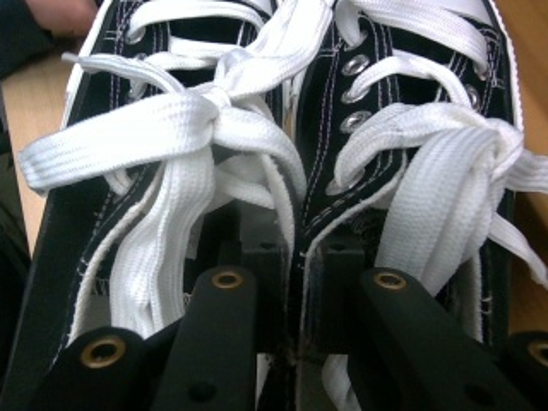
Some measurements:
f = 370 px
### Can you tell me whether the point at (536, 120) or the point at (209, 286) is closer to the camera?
the point at (209, 286)

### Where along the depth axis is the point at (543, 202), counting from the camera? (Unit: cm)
40.3 centimeters

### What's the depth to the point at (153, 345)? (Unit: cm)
6.2 centimeters

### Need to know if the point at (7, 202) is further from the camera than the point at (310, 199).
yes

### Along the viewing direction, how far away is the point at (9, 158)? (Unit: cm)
39.9 centimeters

